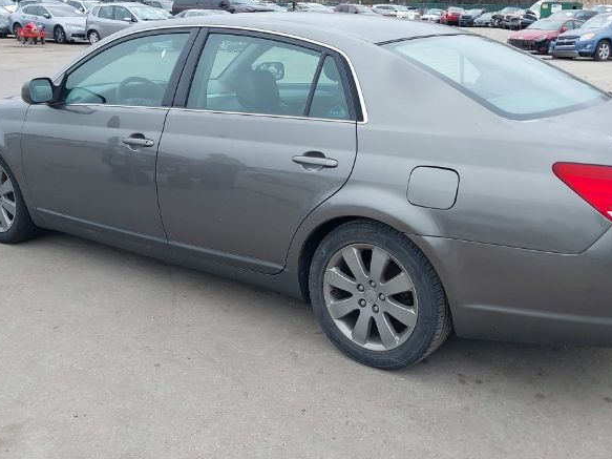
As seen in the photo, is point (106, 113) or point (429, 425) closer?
point (429, 425)

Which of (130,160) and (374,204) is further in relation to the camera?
(130,160)

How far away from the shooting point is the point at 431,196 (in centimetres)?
319

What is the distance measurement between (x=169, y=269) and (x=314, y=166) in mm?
1755

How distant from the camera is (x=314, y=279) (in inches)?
146

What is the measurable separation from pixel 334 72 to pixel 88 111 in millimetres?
1744

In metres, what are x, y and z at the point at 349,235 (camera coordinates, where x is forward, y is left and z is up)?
(3.51, -0.20, -0.03)

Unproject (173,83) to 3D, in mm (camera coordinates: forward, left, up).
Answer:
(4266, 748, 827)

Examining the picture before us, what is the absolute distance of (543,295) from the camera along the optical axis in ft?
9.87

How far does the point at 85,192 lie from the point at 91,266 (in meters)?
0.60

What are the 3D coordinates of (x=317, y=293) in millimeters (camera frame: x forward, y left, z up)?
(3726, -58, -318)

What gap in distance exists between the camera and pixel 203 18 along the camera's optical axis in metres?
4.35

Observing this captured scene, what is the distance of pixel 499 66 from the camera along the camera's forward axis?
3.90 metres

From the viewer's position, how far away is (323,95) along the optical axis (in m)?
3.68

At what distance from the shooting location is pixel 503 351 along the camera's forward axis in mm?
3795

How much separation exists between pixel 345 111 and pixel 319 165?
29cm

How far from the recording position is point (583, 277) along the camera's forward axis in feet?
9.53

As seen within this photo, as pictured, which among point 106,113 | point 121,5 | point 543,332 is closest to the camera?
point 543,332

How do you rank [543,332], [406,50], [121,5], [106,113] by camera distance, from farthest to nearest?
[121,5] > [106,113] > [406,50] > [543,332]

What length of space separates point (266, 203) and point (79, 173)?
1.48 m

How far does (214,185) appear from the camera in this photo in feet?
12.9

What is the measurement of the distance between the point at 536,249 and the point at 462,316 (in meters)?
0.48

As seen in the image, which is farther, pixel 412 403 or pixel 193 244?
pixel 193 244
